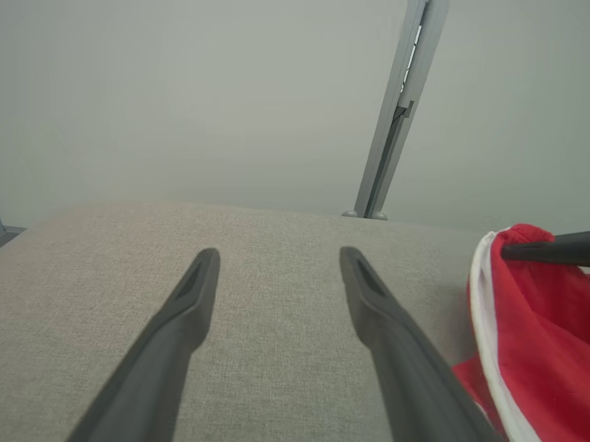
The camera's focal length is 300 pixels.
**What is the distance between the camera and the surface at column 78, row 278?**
10.2 in

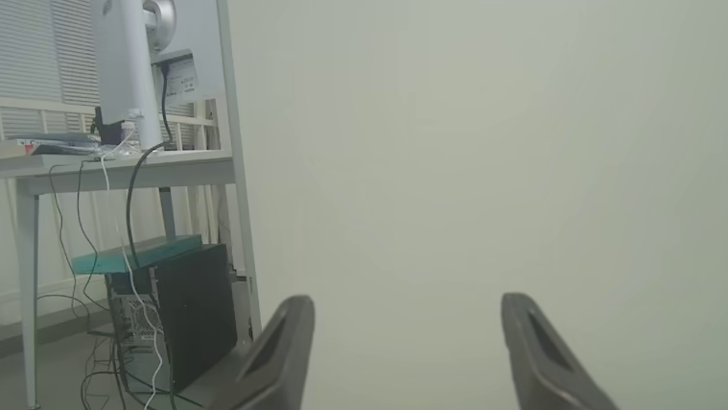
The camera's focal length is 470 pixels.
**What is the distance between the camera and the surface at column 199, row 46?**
42.7 in

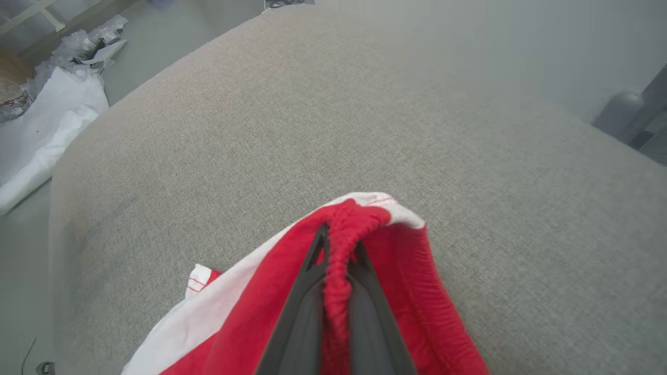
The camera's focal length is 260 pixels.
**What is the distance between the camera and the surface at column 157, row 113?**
12.5 in

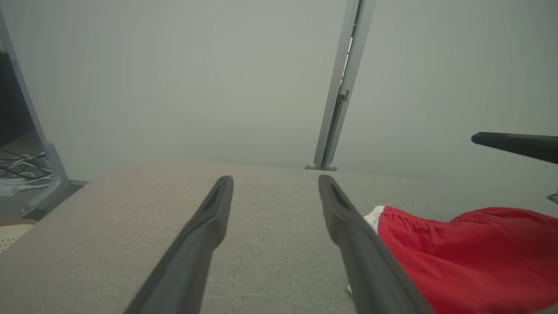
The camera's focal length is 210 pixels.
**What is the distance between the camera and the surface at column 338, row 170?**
31.5 in

